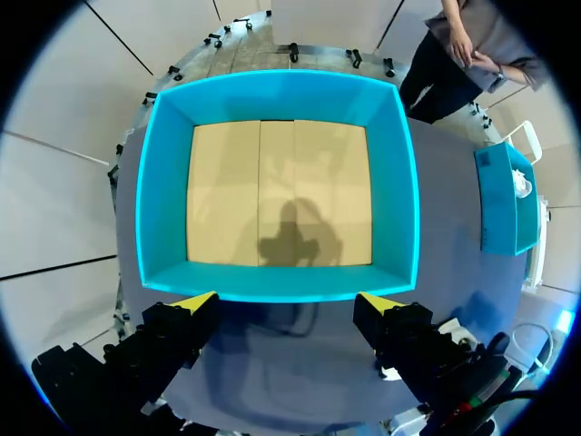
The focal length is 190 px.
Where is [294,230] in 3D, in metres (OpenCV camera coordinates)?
(0.010, 0.014, 0.338)

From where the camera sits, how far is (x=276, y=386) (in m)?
0.343

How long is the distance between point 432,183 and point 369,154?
0.181m

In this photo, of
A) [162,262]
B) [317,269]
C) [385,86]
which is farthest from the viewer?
[317,269]

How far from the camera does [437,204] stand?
346mm

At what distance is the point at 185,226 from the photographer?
0.335m

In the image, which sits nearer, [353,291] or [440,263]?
[353,291]

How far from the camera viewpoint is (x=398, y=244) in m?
0.247

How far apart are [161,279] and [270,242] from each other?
0.195 metres

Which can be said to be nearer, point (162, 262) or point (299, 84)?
point (299, 84)

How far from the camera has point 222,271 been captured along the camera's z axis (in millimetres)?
294

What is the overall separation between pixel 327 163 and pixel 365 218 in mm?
125

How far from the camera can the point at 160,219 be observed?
0.252 meters

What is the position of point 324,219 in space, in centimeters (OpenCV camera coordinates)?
(6.4, -0.6, 33.9)

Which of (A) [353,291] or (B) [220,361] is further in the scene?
(B) [220,361]

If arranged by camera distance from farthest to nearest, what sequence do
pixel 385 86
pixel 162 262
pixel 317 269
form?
pixel 317 269 > pixel 162 262 > pixel 385 86

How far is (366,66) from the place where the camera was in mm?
1126

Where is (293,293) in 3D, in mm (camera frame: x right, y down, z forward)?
(6, 83, 213)

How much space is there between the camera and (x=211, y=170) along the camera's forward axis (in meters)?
0.335

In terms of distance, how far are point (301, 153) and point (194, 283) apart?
0.280 m

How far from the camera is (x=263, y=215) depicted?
33.8 cm

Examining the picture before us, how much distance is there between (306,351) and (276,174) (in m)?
0.367

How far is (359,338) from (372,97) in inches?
18.30
